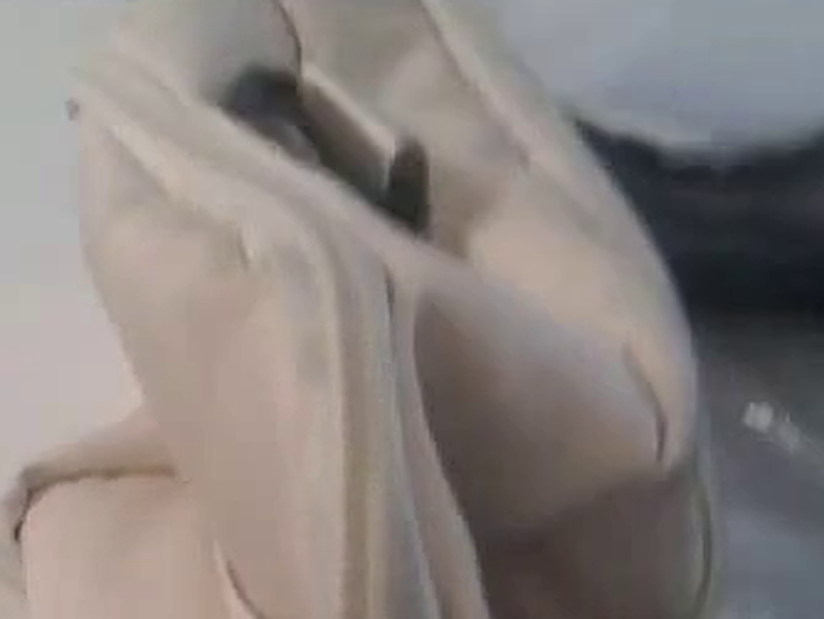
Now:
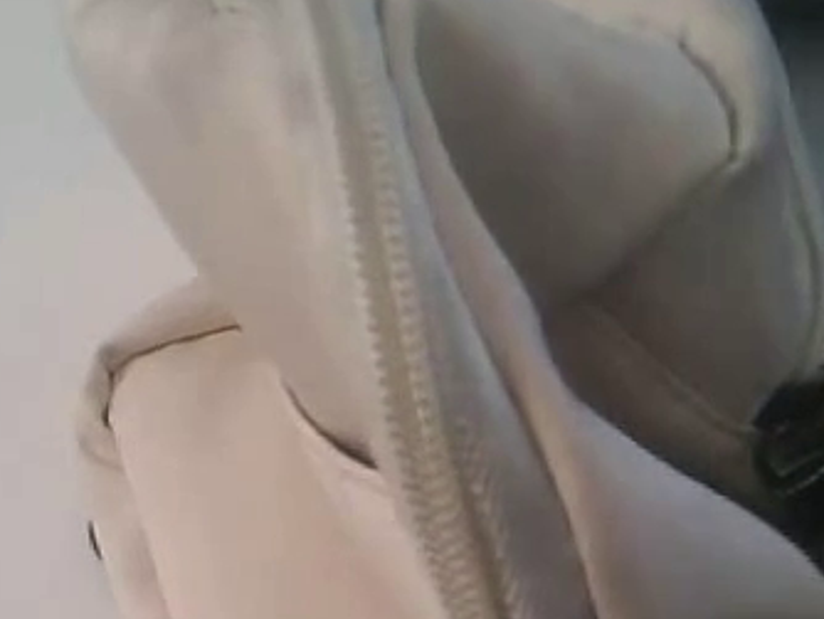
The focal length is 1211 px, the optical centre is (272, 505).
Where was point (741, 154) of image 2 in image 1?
[665, 461]
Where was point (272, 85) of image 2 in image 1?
[295, 336]
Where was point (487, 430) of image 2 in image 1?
out of view
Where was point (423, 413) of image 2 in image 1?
out of view
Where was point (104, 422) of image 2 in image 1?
[14, 538]
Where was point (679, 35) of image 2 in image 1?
[626, 351]
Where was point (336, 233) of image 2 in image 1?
[330, 474]
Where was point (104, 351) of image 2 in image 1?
[29, 472]
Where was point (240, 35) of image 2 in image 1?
[273, 286]
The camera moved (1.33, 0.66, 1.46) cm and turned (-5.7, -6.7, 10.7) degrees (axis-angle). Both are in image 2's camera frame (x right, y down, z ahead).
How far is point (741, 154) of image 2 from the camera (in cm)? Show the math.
Match in image 1: (665, 461)
Lens distortion: small
Corrected for the turn = (665, 461) rotated by (5.7, 6.7, -10.7) degrees = (806, 245)
Disparity in y = 245 - 154 = 91 px
Pixels from centre = 245 - 505 = -260 px
Depth = (focal length · move down - pixels from centre · move ahead) / disparity = (1211 · 0.66 - (-260) · 1.46) / 91 = (799.26 - (-379.6)) / 91 = 1178.86 / 91 = 13.0 cm
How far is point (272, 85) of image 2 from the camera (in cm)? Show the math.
Match in image 1: (295, 336)
Lens distortion: small
Corrected for the turn = (295, 336) rotated by (5.7, 6.7, -10.7) degrees = (394, 195)
Disparity in x = 394 - 272 = 122 px
Pixels from centre = 394 - 272 = 122 px
Depth = (focal length · move right - pixels from centre · move ahead) / disparity = (1211 · 1.33 - 122 · 1.46) / 122 = (1610.63 - 178.12) / 122 = 1432.51 / 122 = 11.7 cm
